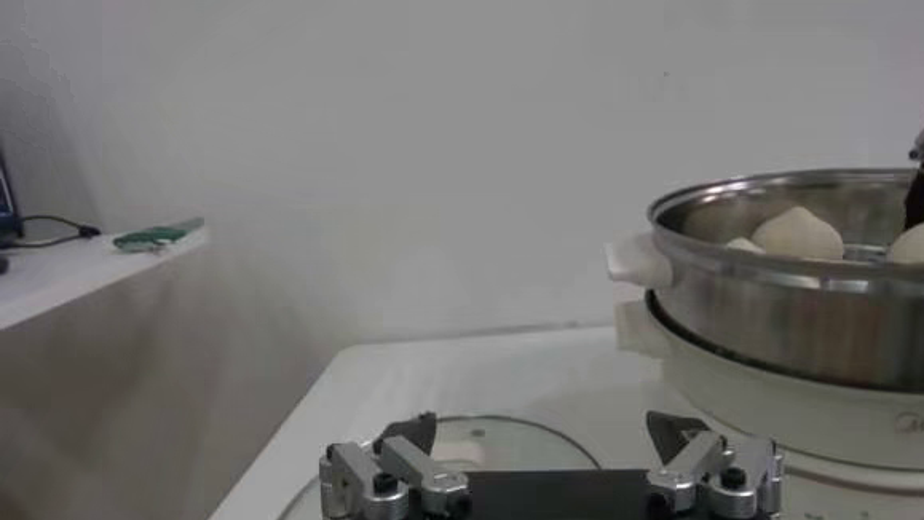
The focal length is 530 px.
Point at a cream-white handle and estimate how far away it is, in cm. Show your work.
Position in the image: (635, 262)
Edge pixels: (609, 269), (665, 257)
Size in pixels = sqrt((665 - 609)^2 + (269 - 257)^2) = 57 px
Actual size ≈ 4.1 cm
Depth = focal length * actual size / size in pixels = 530 * 4.1 / 57 = 38.1 cm
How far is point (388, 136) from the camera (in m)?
0.688
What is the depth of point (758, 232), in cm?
48.3
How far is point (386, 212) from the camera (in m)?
0.726
